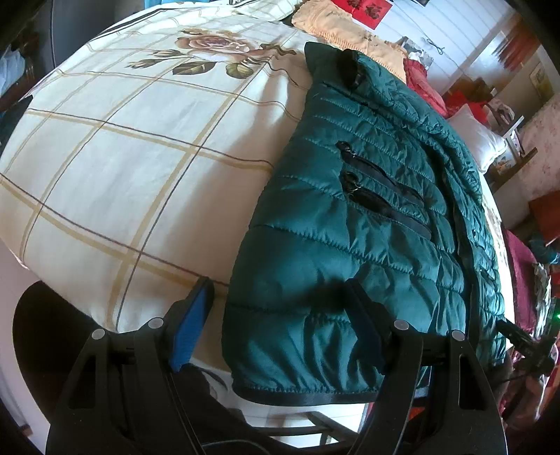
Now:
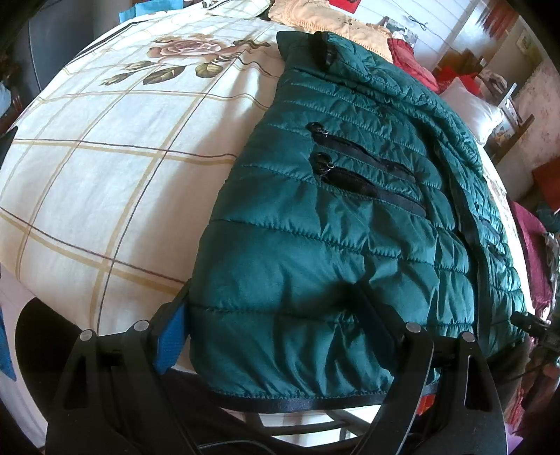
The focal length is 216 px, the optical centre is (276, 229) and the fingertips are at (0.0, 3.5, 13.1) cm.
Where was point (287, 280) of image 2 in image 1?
[322, 286]
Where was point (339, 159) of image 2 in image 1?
[363, 179]
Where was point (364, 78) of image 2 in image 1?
[388, 103]
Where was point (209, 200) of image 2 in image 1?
[246, 205]
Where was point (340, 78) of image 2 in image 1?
[364, 99]
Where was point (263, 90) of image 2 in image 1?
[291, 99]
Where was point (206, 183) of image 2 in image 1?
[241, 187]
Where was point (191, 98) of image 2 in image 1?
[223, 97]
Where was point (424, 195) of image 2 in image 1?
[430, 220]
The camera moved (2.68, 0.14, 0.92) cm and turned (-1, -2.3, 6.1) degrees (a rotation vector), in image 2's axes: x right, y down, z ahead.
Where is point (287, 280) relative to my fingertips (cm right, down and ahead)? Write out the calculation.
Same point in image 1: (322, 286)
Lens distortion: small
Corrected for the turn = (322, 286) rotated by (1, 2.3, -6.1) degrees = (337, 277)
Disparity in x = 337 − 287 = 50 px
Pixels from centre = 337 − 276 = 61 px
Depth = (focal length × move right − pixels from centre × move ahead) ÷ disparity = (216 × 2.68 − 61 × 0.92) ÷ 50 = (578.88 − 56.12) ÷ 50 = 522.76 ÷ 50 = 10.5 cm
Right of the camera = (x − centre x) × depth ÷ focal length = (287 − 276) × 10.5 ÷ 216 = 0.5 cm
Down from the camera = (y − centre y) × depth ÷ focal length = (280 − 229) × 10.5 ÷ 216 = 2.5 cm
Offset = (right, down, depth) − fingertips = (0.5, 2.5, 10.5) − (0.0, 3.5, 13.1) = (0.5, -1.0, -2.6) cm
Would closing now pinch that exact spot? maybe
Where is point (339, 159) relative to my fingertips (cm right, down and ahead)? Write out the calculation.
Same point in image 1: (363, 179)
Lens distortion: too large to triangulate
Depth by eye ≈ 15.3 cm
Right of the camera ≈ 4.8 cm
Down from the camera ≈ -5.3 cm
Offset = (right, down, depth) − fingertips = (4.8, -5.3, 15.3) − (0.0, 3.5, 13.1) = (4.8, -8.8, 2.2) cm
Would closing now pinch that exact spot? no
